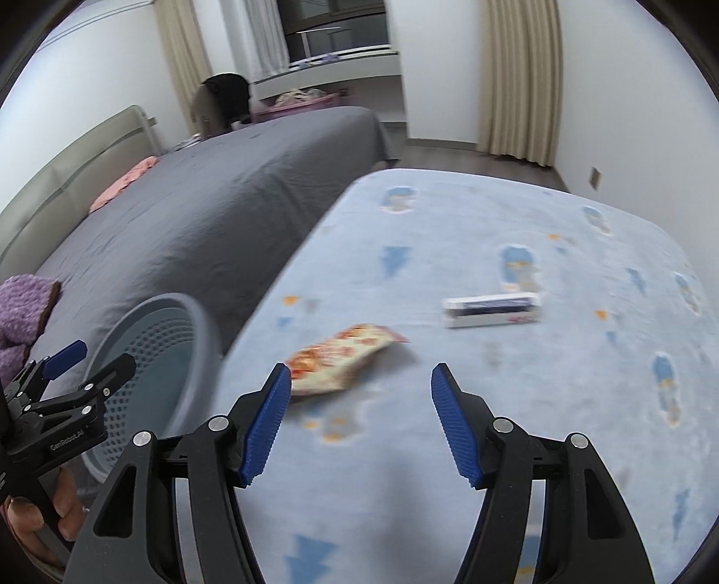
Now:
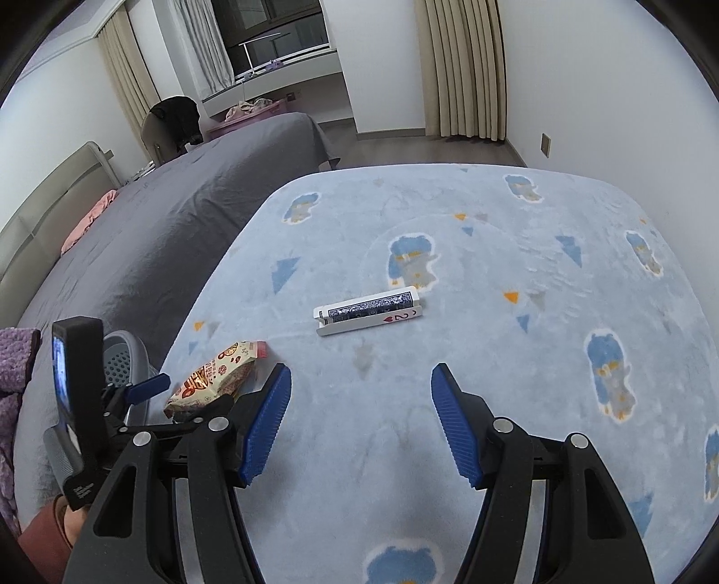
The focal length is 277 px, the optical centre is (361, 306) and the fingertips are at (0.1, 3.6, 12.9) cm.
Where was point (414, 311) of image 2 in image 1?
[533, 315]
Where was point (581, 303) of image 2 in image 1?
[647, 328]
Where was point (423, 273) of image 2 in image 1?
[533, 283]
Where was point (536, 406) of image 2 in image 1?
[623, 409]
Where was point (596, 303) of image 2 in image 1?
[657, 330]
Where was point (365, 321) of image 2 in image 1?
[492, 318]
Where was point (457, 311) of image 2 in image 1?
[564, 321]
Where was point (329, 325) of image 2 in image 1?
[459, 317]
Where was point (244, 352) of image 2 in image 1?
[377, 335]
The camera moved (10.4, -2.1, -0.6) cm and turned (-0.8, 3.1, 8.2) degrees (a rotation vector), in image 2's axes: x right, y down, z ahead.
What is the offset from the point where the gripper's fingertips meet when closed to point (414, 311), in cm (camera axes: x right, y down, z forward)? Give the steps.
Same point in image 1: (533, 315)
Lens distortion: too large to triangulate
Estimated depth ≈ 23.8 cm
Right of the camera = (x − centre x) × depth ÷ focal length = (414 − 361) × 23.8 ÷ 277 = 4.6 cm
Down from the camera = (y − centre y) × depth ÷ focal length = (311 − 306) × 23.8 ÷ 277 = 0.4 cm
From the fingertips = (right, down, depth) − fingertips = (4.6, 0.4, 23.8) − (0.1, 3.6, 12.9) = (4.5, -3.2, 10.9) cm
Between the fingers? no
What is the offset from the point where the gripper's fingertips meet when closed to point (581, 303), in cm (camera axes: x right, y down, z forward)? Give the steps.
Same point in image 1: (647, 328)
Lens distortion: too large to triangulate
Estimated depth ≈ 21.1 cm
Right of the camera ≈ 21.9 cm
Down from the camera ≈ -0.4 cm
From the fingertips = (right, down, depth) − fingertips = (21.9, -0.4, 21.1) − (0.1, 3.6, 12.9) = (21.8, -4.0, 8.2) cm
Between the fingers? no
